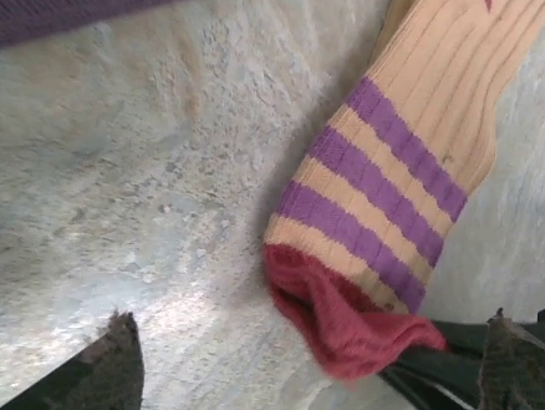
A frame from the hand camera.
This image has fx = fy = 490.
Input: Tell me the distance from the viewpoint to the spot at pixel column 193, row 47.
Output: roughly 13.3 cm
Input: How far back from the spot at pixel column 159, row 234 is the beige sock at pixel column 414, row 146 along the optical axis?
Output: roughly 4.6 cm
Input: Estimate how far the beige sock at pixel column 414, row 146 lies from the spot at pixel column 490, row 195 in the physical scene.
Output: roughly 9.4 cm
Input: How far is the spot at pixel column 490, row 195 from where the picture was taken?
Output: roughly 25.2 cm
Input: What's the camera-distance offset of the spot at pixel column 268, row 323 beyond the spot at pixel column 25, row 123?
Output: roughly 5.6 cm
